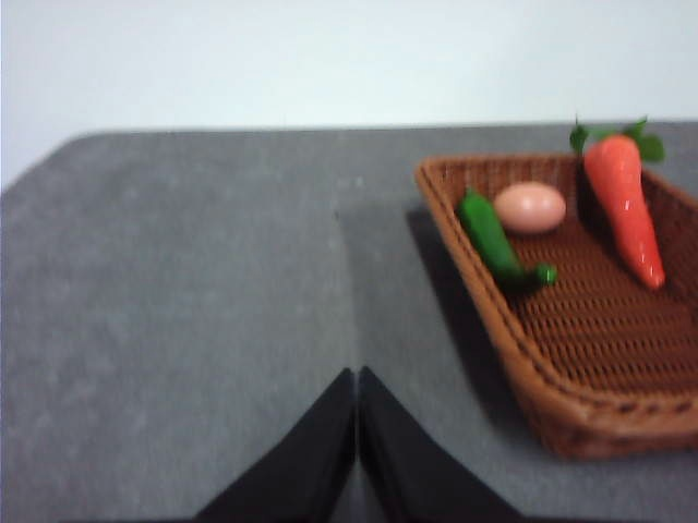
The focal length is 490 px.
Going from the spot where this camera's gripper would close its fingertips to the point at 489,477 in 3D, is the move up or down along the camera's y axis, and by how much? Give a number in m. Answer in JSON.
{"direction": "down", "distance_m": 0.077}

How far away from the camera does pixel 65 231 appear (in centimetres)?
45.6

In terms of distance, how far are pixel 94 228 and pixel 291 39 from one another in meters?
0.369

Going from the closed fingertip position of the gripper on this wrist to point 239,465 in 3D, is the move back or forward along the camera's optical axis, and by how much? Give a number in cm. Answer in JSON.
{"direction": "forward", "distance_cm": 12.8}

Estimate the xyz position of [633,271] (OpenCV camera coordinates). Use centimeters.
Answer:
(20.2, 0.7, 36.6)

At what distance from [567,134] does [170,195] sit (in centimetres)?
54.4

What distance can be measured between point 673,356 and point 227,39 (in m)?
0.617

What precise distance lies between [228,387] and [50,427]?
95 millimetres

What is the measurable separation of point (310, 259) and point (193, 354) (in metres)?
0.133

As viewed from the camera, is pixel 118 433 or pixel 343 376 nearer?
pixel 343 376

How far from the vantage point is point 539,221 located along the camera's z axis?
1.320 feet

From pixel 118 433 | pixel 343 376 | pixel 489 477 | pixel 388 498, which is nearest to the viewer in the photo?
pixel 388 498

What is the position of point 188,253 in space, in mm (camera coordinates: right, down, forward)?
(-145, -8, 425)

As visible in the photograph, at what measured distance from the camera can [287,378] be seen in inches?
11.92

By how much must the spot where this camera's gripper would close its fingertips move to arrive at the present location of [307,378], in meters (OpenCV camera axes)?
(-0.032, 0.042, 0.179)

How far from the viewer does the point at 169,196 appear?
523 mm

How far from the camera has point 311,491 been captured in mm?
72

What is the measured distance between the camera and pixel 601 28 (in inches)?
27.38

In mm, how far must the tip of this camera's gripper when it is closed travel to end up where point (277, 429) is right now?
165

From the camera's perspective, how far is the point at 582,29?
694 mm

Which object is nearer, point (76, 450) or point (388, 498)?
point (388, 498)

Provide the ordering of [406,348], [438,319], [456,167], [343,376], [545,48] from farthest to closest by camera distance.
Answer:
[545,48]
[456,167]
[438,319]
[406,348]
[343,376]

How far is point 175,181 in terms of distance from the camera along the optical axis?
0.558 m

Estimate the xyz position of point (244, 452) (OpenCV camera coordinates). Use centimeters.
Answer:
(-5.8, 9.9, 25.8)

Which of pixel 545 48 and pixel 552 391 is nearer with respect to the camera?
pixel 552 391

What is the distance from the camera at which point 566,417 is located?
0.202 metres

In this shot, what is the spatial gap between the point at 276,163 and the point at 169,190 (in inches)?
5.21
